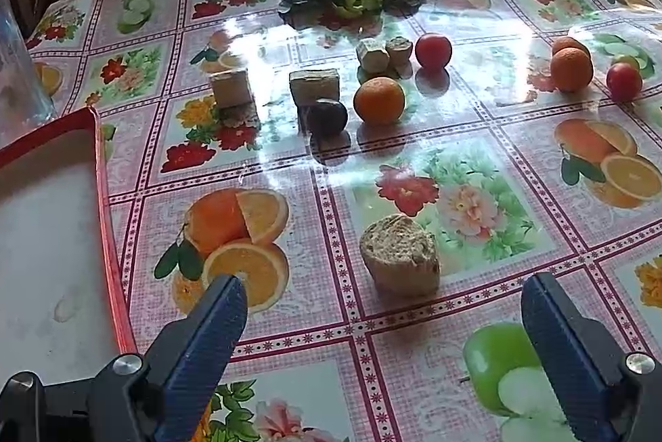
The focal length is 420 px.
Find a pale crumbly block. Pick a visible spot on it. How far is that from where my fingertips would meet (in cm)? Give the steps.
Where the fingertips would meet: at (382, 275), depth ≈ 13.1 cm
Pale crumbly block: at (397, 252), depth ≈ 17.9 cm
Forward = object depth − fingertip depth = 17.9 − 13.1 = 4.8 cm
Right of the fingertips ≈ 0.7 cm
Down from the fingertips ≈ 0.3 cm
Straight-line distance = √(forward² + right² + down²) = √(4.8² + 0.7² + 0.3²) = 4.9 cm
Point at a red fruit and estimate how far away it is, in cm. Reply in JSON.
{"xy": [431, 50], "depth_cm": 32.6}
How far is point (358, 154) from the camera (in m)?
0.268
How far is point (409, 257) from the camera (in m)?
0.176
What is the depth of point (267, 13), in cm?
42.5
